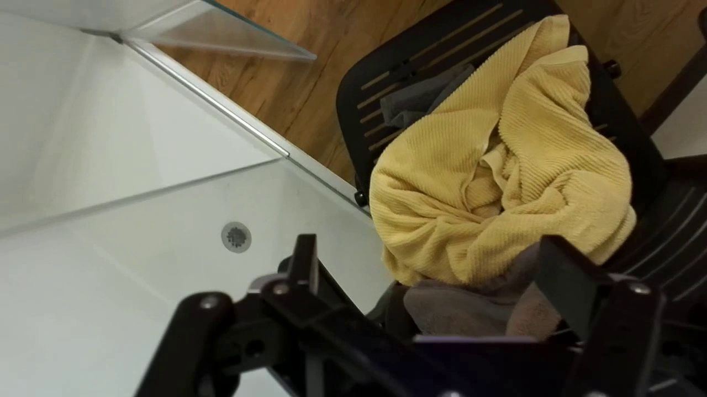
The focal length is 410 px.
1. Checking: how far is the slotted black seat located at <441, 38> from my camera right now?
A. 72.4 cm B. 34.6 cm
A.
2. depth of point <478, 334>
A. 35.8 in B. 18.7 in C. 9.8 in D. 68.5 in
B.
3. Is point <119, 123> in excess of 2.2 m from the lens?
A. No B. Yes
A.
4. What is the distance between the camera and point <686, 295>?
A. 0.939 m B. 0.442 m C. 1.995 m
B.
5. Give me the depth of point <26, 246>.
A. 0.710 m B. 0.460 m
B.
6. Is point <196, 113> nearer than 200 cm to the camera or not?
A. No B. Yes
B.
